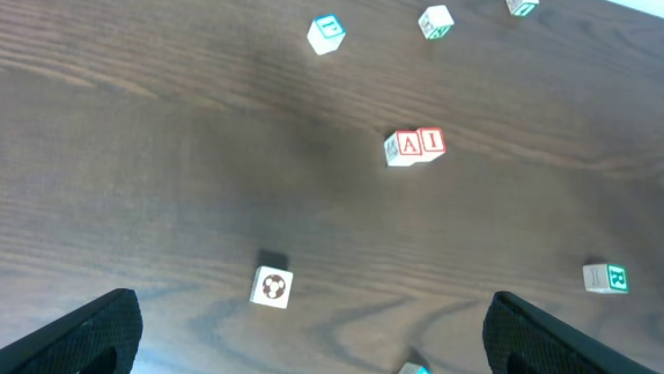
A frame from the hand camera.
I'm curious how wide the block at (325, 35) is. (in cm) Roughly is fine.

I'd put it at 4 centimetres.

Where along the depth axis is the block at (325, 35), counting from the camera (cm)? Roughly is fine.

43 centimetres.

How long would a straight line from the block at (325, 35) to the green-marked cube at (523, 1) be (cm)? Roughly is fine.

Around 34 centimetres.

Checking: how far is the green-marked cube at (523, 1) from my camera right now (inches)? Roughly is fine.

Depth: 22 inches.

